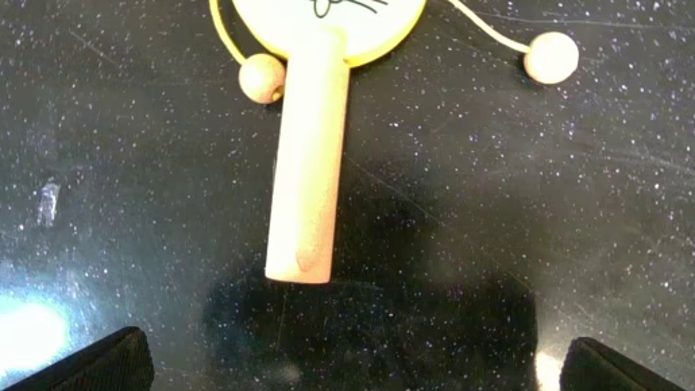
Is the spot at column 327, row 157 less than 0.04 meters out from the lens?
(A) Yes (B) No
B
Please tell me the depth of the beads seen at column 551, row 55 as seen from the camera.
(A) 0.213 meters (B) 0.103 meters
B
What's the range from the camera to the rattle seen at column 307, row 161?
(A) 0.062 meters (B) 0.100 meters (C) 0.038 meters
B
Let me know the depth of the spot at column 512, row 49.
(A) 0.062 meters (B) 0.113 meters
B
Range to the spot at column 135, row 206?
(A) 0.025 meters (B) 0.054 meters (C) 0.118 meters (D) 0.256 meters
C
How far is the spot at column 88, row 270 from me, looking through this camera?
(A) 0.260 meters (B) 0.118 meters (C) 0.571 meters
B
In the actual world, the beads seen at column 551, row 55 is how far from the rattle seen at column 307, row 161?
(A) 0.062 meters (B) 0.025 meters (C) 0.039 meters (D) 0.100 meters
A
